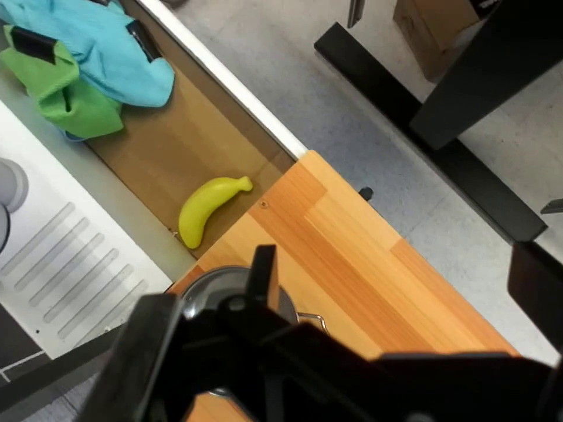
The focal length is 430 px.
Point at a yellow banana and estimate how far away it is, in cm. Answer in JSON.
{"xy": [205, 206], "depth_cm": 45.0}
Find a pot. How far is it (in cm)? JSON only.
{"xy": [213, 285], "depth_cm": 34.8}
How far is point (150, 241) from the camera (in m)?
0.40
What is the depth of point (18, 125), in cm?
37.6
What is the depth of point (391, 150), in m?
1.01
